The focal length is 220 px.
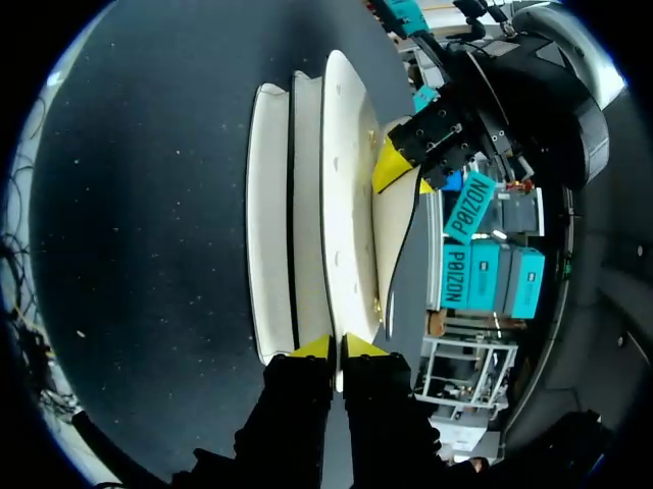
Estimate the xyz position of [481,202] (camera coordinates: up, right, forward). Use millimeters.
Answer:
(240, 670, 834)

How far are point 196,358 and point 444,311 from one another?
4.037ft

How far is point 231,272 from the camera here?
0.11 m

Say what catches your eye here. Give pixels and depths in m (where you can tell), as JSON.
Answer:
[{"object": "black table", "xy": [132, 204]}, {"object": "white bag", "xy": [306, 204], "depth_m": 0.124}]

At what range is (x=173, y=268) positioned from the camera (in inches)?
3.27

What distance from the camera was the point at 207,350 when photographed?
0.10m

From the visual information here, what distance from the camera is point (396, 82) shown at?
15.39 inches

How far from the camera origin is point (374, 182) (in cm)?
15.3

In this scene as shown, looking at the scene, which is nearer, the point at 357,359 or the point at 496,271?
the point at 357,359

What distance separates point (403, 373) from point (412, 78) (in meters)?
3.51

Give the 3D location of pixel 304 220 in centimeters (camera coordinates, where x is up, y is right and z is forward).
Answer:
(1.9, -2.0, 12.5)

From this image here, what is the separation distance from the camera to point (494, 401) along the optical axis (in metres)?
2.12

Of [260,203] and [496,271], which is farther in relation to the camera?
[496,271]

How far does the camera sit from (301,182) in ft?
0.41

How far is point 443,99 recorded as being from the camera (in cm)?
9.9

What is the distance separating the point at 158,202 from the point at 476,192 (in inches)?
42.83

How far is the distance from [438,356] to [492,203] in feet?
7.86
